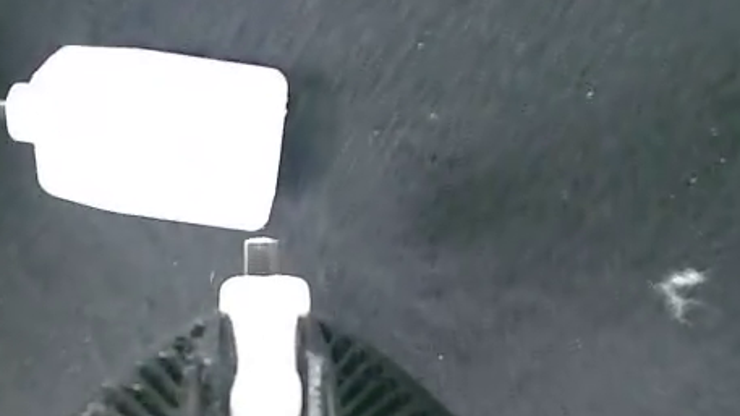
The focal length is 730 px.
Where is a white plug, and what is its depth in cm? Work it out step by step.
Pixel: (136, 131)
Edges: (131, 214), (154, 51)
Size in pixels = √((154 - 131)² + (214 - 51)²) = 165 px
Actual size ≈ 3.3 cm
Depth = focal length × actual size / size in pixels = 730 × 3.3 / 165 = 14.6 cm
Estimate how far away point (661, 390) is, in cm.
18.7
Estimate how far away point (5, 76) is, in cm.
15.7
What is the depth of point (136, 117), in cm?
13.9
